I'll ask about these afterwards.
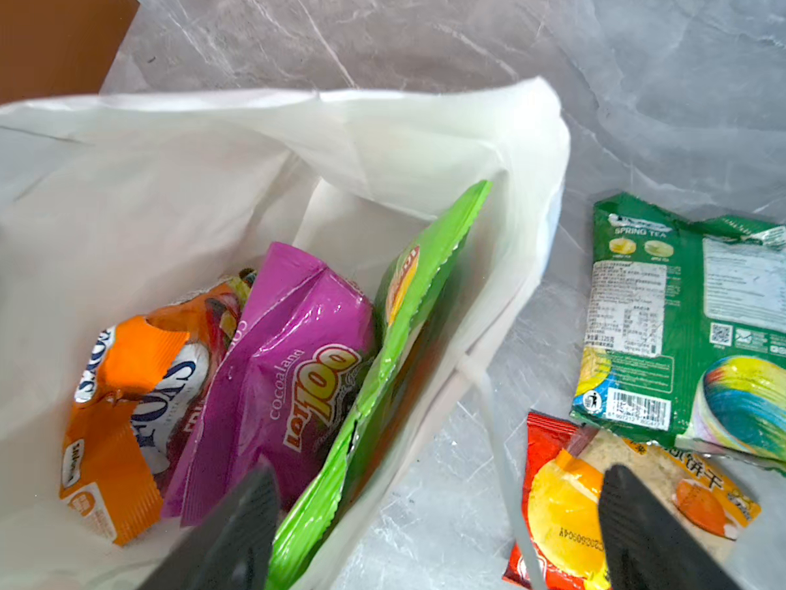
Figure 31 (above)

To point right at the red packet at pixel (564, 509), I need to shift 82 mm right and 179 mm down.
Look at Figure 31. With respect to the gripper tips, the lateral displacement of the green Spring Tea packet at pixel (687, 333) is 163 mm right.
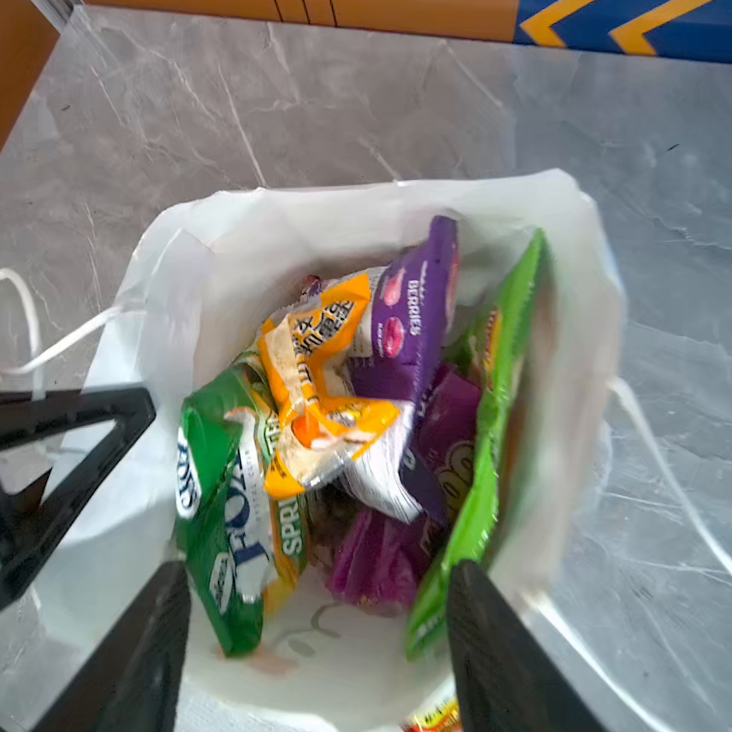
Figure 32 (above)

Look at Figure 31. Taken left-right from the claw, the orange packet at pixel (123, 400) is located 150 mm left.
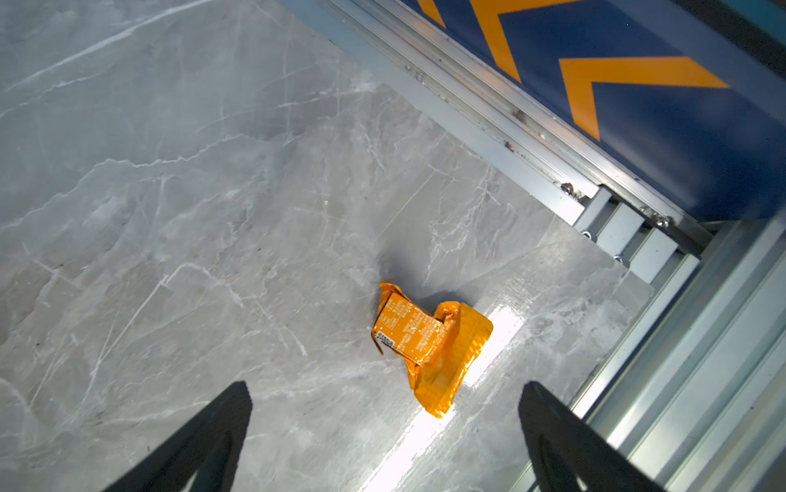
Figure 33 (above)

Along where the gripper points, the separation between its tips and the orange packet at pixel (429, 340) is 75 mm.
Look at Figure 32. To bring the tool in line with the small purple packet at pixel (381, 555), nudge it right.
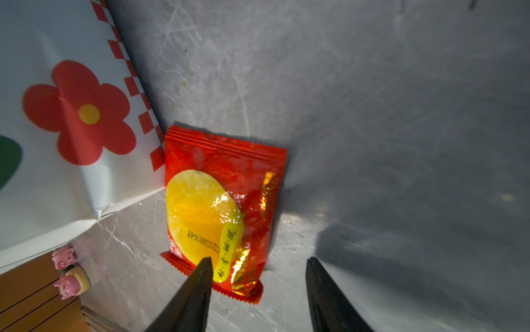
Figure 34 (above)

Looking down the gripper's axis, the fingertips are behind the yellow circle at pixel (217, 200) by 24 mm.
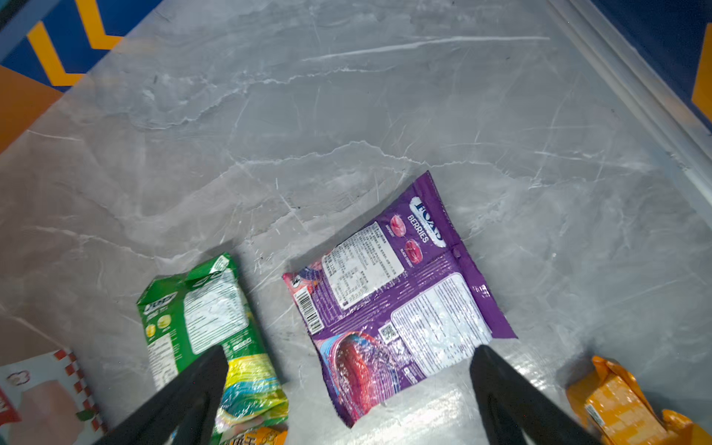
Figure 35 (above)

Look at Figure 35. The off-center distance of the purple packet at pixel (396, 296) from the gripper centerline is 41 mm right.
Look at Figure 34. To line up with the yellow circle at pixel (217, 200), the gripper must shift left.
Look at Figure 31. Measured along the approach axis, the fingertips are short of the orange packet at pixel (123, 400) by 98 mm.
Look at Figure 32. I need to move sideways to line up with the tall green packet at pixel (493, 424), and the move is 73 mm right.
